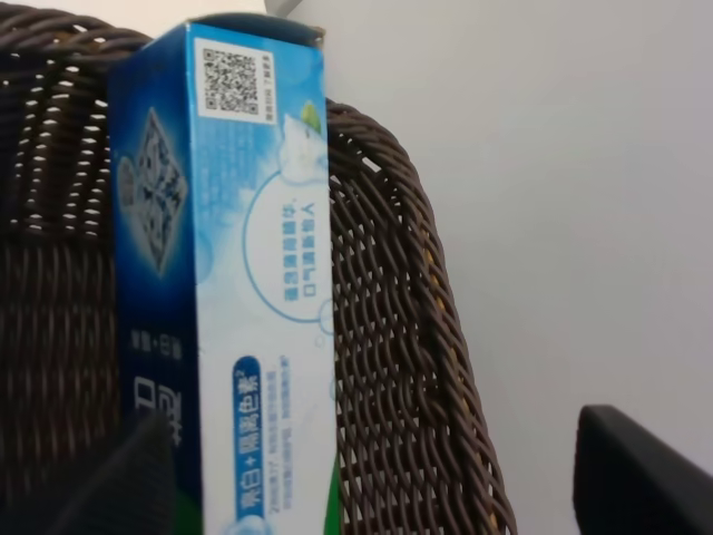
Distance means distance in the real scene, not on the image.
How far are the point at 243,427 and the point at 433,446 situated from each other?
0.348 ft

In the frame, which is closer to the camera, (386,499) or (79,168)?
(79,168)

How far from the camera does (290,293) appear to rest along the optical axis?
17.3 centimetres

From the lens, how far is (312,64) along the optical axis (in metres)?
0.175

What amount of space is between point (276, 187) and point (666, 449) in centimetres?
10.7

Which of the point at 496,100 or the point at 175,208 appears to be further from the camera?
the point at 496,100

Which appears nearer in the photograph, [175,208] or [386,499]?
[175,208]

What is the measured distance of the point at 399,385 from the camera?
0.261 m

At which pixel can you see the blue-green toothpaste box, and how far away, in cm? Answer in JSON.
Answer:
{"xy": [234, 313], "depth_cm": 16.3}

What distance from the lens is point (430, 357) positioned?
25.6 cm

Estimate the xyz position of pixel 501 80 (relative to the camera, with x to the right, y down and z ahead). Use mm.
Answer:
(71, -92, 324)

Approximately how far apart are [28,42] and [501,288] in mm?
215

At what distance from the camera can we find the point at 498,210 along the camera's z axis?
32.0 cm

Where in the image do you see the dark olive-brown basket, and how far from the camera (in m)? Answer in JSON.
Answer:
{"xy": [390, 333], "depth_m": 0.268}

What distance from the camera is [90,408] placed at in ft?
0.807

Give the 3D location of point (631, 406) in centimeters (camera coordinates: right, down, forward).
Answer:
(11.4, 5.5, 28.0)

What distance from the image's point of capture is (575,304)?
296 millimetres

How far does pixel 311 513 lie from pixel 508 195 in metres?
0.191

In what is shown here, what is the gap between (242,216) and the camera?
163 millimetres
